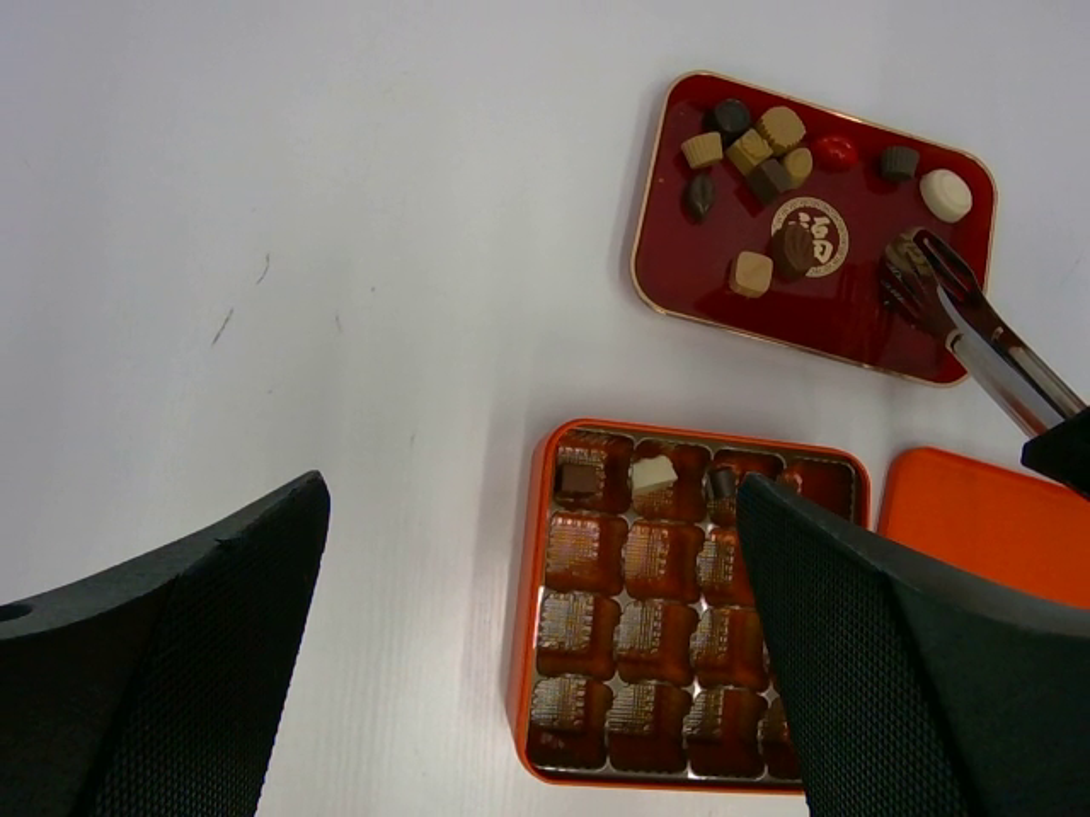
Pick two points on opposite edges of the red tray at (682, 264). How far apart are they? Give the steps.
Real size ≈ 16.0 cm
Edge pixels: (785, 342), (846, 117)
Size in the image = sqrt((846 - 785)^2 + (342 - 117)^2) = 233 px
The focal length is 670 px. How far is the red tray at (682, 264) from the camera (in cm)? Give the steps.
Depth = focal length * real size / size in the image = 670 * 16.0 / 233 = 46.0 cm
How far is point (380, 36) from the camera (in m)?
0.415
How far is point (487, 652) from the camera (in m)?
0.379
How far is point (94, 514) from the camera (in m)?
0.358
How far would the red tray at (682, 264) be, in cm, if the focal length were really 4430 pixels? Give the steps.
Depth = focal length * real size / size in the image = 4430 * 16.0 / 233 = 304.2 cm
